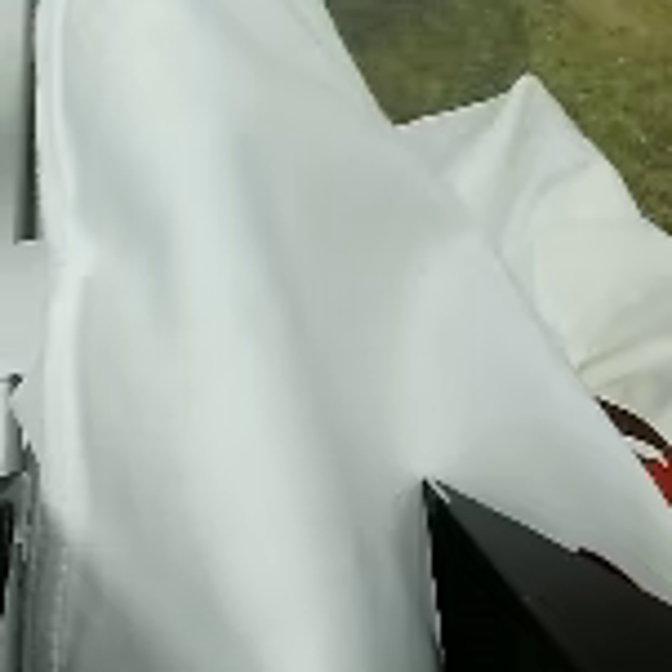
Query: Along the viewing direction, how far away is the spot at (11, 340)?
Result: 53.7 cm.
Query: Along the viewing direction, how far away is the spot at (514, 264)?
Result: 44.9 cm.
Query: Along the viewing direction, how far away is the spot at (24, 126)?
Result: 67.5 cm.
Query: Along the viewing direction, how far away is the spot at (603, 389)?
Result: 39.7 cm.
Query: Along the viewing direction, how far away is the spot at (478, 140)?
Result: 52.3 cm.
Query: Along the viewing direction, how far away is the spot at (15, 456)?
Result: 48.5 cm.
